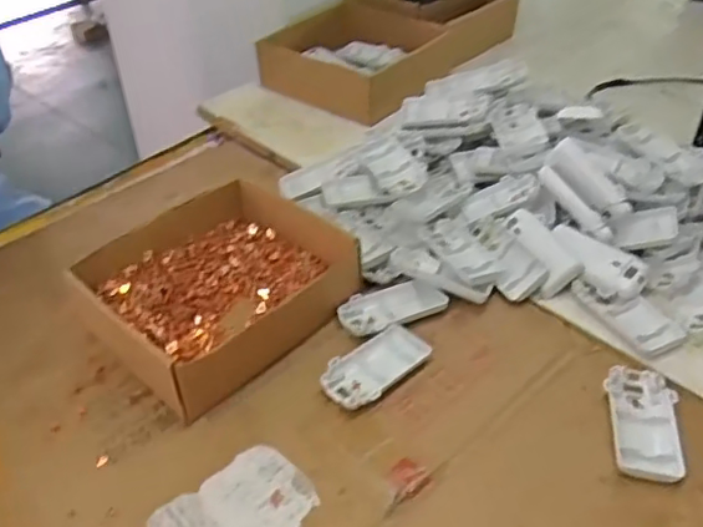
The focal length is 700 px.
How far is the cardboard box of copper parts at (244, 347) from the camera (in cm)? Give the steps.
Endpoints: (124, 364), (324, 218)
True size ~ 23.1 cm
Size in the image = sqrt((324 - 124)**2 + (364 - 218)**2) = 248 px
Depth = focal length * true size / size in the image = 700 * 23.1 / 248 = 65.2 cm
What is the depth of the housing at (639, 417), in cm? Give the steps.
Endpoints: (638, 370), (651, 481)
True size ~ 8.6 cm
Size in the image = sqrt((651 - 638)**2 + (481 - 370)**2) = 112 px
Depth = focal length * true size / size in the image = 700 * 8.6 / 112 = 53.8 cm
